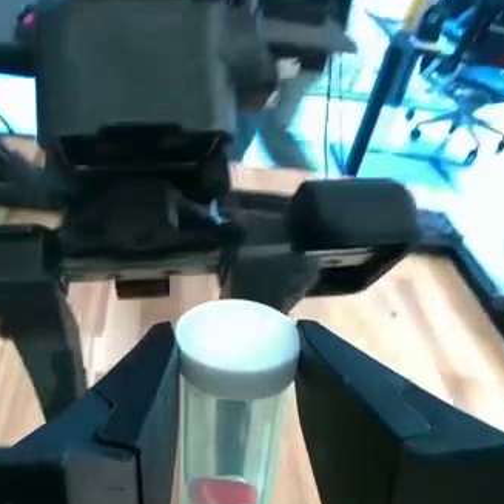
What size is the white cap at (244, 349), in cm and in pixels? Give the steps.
True size ≈ 2.2 cm
Endpoints: (181, 349), (298, 349)
Apparent size = 298 - 181 = 117 px
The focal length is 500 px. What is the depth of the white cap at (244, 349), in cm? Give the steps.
Distance = focal length × true size / apparent size = 500 × 2.2 / 117 = 9.4 cm
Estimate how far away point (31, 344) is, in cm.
17.1
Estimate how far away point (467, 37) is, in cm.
193.9
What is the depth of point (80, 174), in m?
0.161
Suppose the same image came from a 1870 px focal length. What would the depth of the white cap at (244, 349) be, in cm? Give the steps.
Distance = focal length × true size / apparent size = 1870 × 2.2 / 117 = 35.2 cm
